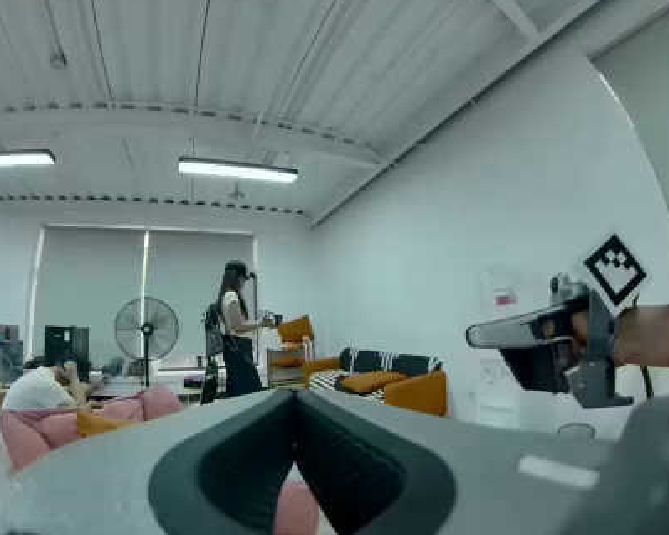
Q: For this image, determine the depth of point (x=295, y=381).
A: 3.56 m
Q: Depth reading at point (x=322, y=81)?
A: 1.83 m
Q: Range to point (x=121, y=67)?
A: 1.18 m
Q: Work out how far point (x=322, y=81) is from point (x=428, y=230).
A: 1.71 m
